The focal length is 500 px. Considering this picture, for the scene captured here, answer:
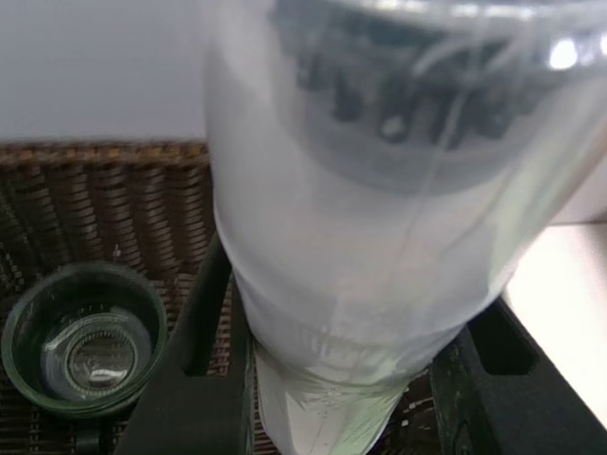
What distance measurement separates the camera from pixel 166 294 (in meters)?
0.32

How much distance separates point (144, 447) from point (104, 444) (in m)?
0.20

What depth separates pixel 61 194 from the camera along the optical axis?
0.26m

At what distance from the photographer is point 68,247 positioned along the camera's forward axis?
11.48 inches

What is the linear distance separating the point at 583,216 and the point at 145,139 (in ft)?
1.17

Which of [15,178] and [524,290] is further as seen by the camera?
[524,290]

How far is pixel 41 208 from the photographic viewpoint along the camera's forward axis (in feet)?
0.87

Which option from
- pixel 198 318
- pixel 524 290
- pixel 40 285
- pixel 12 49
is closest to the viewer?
pixel 198 318

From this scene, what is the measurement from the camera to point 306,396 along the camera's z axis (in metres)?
0.13

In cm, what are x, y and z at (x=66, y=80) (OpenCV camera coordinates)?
(-10.7, -6.7, 22.4)

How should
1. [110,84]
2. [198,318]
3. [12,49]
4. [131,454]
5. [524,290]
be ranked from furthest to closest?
[524,290]
[110,84]
[12,49]
[198,318]
[131,454]

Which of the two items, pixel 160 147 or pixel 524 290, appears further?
pixel 524 290

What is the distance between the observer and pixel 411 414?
0.28 m

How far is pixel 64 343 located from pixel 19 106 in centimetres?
11.9

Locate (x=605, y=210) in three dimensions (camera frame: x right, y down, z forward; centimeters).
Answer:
(25.1, -1.4, 42.1)

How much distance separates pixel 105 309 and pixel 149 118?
0.10m

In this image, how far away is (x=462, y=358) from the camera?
0.362 feet

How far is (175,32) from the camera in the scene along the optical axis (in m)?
0.21

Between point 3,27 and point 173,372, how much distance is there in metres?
0.17

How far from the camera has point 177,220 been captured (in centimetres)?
29.2

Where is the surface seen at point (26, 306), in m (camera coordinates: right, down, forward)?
(-0.139, 0.040, 0.247)

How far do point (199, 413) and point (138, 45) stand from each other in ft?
0.57
